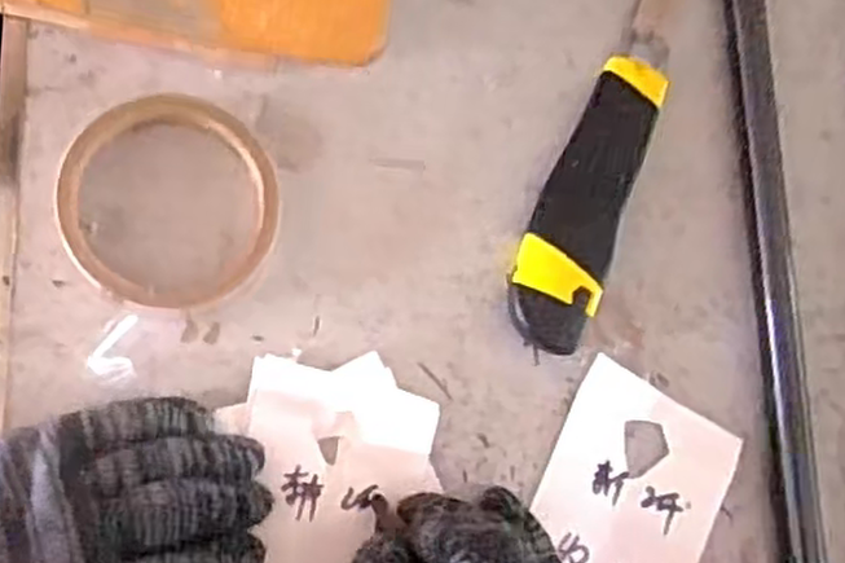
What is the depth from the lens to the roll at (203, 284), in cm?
38.9
